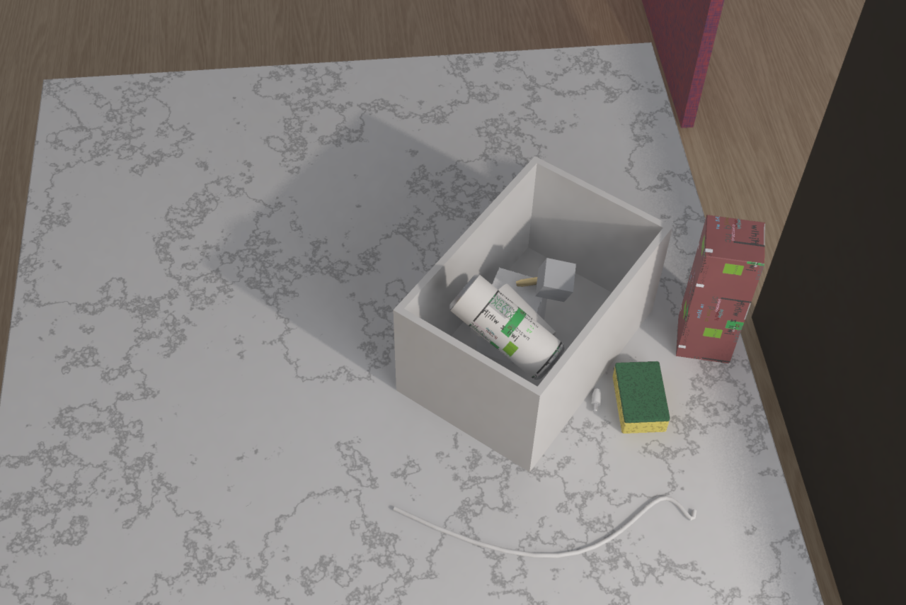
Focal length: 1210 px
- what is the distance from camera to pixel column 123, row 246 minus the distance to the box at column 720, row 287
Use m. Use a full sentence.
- Behind the box at column 720, row 287, at a greater camera distance, sits pixel column 123, row 246, by 0.22 metres.
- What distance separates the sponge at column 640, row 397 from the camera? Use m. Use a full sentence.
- From where the picture was taken, the sponge at column 640, row 397 is about 1.49 metres away.
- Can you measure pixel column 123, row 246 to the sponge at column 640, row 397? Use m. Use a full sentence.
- The straight-line distance between pixel column 123, row 246 and the sponge at column 640, row 397 is 0.73 metres.
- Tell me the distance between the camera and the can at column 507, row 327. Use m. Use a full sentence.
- The z-distance from the camera to the can at column 507, row 327 is 1.37 metres.
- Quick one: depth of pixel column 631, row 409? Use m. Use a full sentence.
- The estimated depth of pixel column 631, row 409 from the camera is 1.48 metres.
